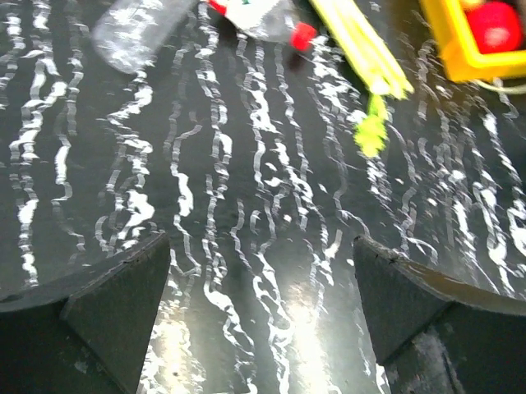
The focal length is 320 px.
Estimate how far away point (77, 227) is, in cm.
36.1
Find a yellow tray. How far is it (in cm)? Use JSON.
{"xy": [466, 65], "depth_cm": 41.9}
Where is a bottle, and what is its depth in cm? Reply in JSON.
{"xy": [271, 20], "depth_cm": 42.5}
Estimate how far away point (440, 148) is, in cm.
42.8
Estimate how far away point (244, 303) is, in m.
0.354
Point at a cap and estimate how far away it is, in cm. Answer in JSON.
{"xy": [304, 33], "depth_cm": 41.3}
